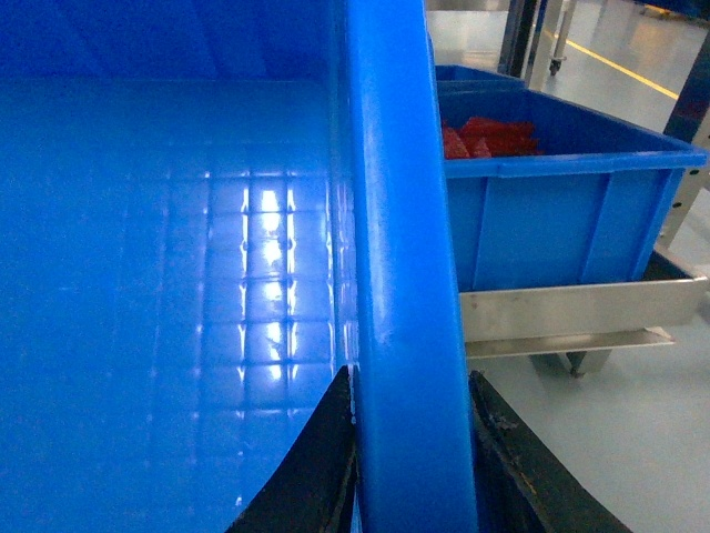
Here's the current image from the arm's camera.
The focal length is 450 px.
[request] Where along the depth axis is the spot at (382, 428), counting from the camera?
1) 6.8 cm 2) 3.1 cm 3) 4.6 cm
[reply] 1)
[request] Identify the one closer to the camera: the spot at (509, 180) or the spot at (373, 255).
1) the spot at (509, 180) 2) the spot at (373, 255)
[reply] 2)
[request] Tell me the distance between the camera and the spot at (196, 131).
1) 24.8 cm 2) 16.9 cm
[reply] 1)
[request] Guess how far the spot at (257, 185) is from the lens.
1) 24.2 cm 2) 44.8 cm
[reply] 1)
